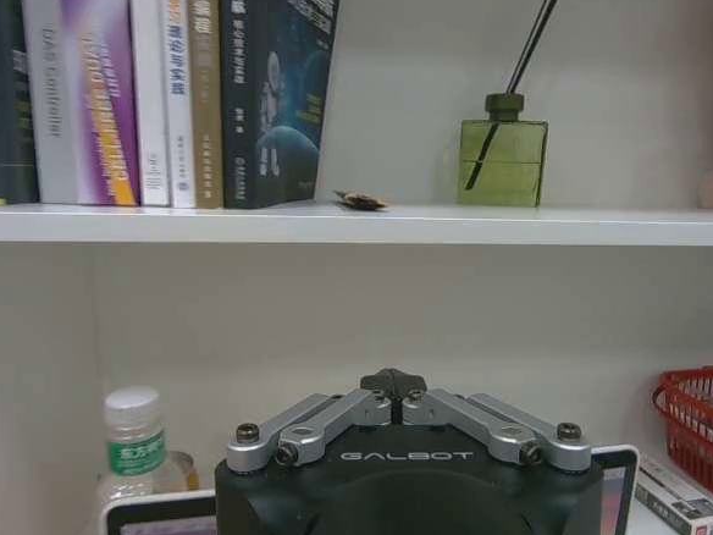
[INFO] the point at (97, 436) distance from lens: 21.5 in
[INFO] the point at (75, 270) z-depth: 19.5 in
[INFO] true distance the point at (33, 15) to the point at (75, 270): 9.6 in
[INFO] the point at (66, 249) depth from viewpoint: 18.8 in
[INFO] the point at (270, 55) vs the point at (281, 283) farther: the point at (281, 283)
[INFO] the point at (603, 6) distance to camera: 22.1 in
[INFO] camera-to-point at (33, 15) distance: 13.5 in
